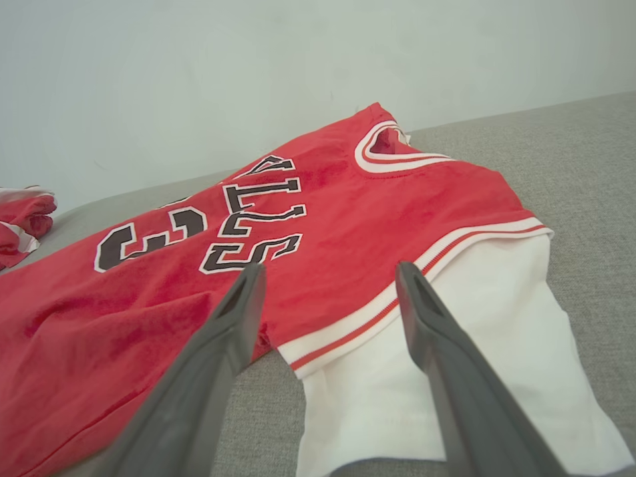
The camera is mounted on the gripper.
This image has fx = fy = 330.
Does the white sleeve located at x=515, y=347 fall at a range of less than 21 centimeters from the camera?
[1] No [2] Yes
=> 2
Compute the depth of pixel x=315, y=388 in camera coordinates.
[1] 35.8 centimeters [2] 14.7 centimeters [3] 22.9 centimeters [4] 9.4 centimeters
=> 2
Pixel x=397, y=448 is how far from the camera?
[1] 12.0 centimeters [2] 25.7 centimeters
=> 1
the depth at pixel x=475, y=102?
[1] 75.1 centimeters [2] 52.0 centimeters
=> 2
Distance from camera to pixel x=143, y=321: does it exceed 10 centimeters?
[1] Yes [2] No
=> 1
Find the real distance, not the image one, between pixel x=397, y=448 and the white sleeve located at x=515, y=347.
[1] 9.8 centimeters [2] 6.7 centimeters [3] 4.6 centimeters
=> 2
